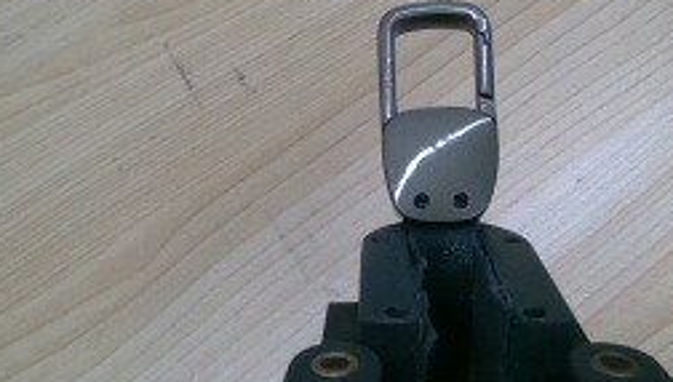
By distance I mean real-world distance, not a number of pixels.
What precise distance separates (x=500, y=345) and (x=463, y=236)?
0.092ft

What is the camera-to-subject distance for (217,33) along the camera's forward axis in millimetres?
269

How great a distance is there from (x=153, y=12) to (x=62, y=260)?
0.395 feet

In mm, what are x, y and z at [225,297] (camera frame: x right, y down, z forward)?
(-41, 41, 220)

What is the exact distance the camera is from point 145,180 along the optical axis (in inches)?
9.70

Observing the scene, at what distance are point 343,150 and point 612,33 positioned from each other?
0.12 m

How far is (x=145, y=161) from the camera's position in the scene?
0.25 meters

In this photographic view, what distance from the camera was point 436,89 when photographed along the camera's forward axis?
9.38 inches

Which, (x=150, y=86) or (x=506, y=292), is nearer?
(x=506, y=292)

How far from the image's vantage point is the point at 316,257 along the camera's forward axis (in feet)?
0.72

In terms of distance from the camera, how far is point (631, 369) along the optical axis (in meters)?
0.07

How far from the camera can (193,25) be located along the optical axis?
27.4 centimetres

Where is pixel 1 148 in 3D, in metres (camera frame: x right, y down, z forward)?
(-0.145, -0.018, 0.267)

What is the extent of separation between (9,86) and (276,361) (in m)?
0.18

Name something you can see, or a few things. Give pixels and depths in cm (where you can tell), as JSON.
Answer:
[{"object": "wooden table", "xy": [86, 121], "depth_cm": 26.4}, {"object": "metal key clip", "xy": [436, 121]}]

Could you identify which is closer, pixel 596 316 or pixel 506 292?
pixel 506 292

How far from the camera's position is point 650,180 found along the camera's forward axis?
0.21 m
